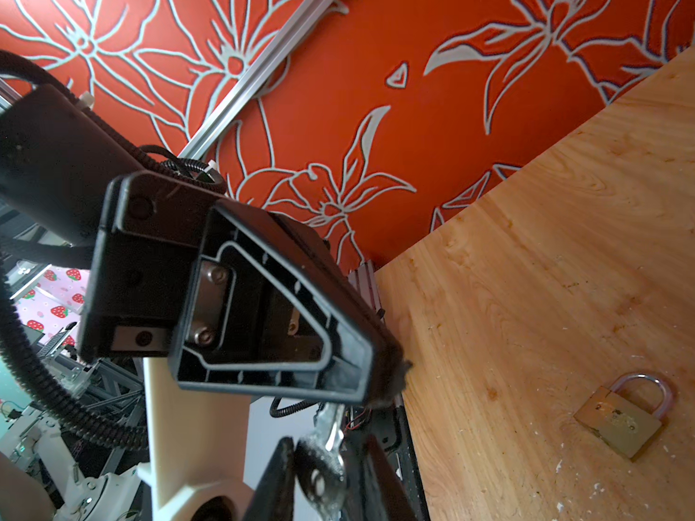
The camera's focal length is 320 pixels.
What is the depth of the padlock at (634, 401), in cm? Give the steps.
Real size ≈ 7.8 cm
Opposite edges: (601, 438), (657, 377)
Apparent size = √((657 − 601)² + (438 − 377)²) = 83 px
Depth = focal length × real size ÷ apparent size = 320 × 7.8 ÷ 83 = 30.1 cm
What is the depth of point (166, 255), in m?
0.117
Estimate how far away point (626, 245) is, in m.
0.378
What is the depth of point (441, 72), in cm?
55.1
